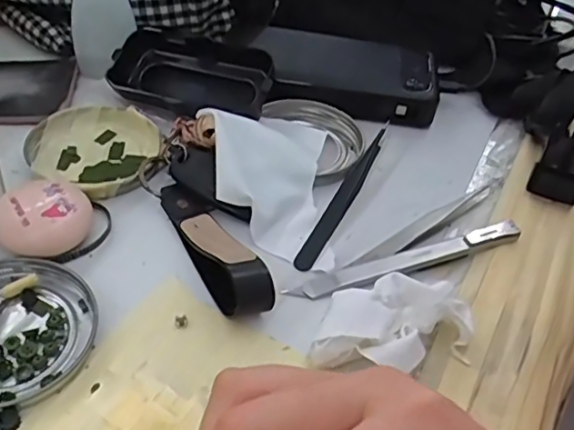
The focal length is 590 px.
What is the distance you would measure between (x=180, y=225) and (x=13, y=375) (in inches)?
4.43

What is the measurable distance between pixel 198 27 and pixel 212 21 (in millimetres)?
17

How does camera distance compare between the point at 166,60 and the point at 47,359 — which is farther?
the point at 166,60

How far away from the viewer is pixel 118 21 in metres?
0.41

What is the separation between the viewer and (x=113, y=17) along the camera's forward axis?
403 mm

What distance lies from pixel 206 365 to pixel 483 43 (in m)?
0.33

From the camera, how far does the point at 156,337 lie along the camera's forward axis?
277mm

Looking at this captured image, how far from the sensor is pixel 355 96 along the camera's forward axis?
409mm

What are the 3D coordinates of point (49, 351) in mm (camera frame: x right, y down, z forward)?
(-107, 61, 263)

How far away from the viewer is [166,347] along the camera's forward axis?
10.75 inches

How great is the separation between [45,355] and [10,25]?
29.8 cm

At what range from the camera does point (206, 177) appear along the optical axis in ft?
1.10

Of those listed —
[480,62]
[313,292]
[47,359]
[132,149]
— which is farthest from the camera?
[480,62]

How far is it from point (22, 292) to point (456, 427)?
0.707 feet

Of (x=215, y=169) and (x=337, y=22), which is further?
(x=337, y=22)

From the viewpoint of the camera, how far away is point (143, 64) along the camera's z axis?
416 mm

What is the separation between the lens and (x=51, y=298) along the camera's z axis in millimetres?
284

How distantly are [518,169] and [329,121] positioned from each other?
0.415ft

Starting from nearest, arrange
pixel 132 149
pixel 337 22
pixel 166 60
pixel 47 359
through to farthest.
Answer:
pixel 47 359
pixel 132 149
pixel 166 60
pixel 337 22

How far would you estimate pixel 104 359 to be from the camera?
0.870ft

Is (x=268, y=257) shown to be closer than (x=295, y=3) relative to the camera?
Yes

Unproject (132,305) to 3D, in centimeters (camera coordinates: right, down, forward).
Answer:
(-7.6, 4.4, 28.9)

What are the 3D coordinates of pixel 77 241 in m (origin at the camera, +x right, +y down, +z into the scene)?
(-0.106, 0.013, 0.299)
